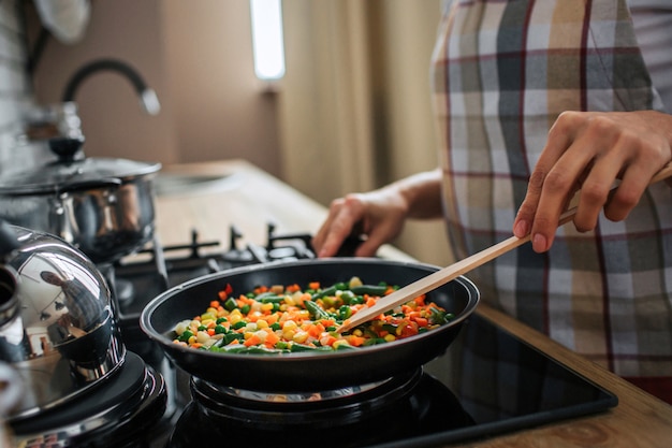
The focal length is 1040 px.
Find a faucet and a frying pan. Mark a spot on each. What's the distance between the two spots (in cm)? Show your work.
Faucet: at (121, 69), depth ≈ 196.8 cm
Frying pan: at (305, 364), depth ≈ 79.4 cm
Difference in the image plane ≈ 55.5 cm
Depth difference = 196.8 - 79.4 = 117.4 cm
Distance = √(difference in the image plane² + depth difference²) = √(55.5² + 117.4²) = 129.9 cm
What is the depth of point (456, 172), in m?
1.339
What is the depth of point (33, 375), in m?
0.797
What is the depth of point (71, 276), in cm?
84.9
